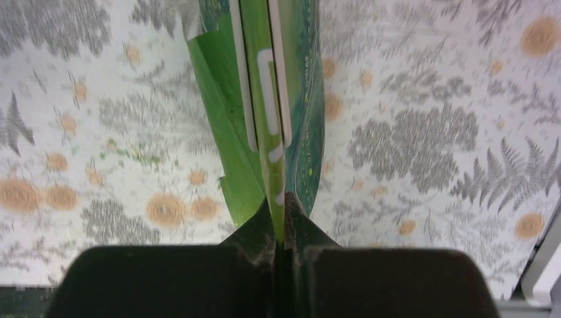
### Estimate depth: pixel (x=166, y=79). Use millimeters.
273

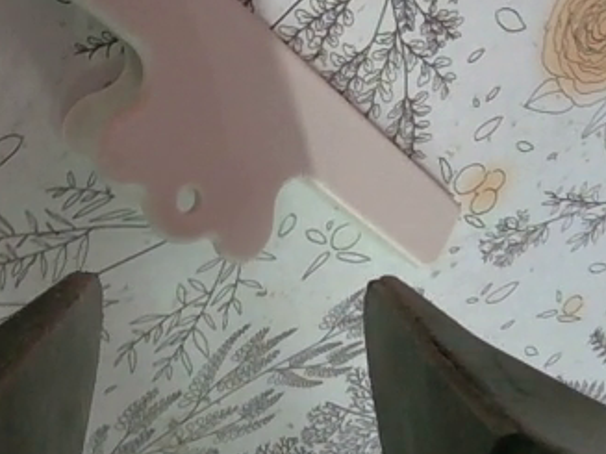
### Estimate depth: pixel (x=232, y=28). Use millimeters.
157

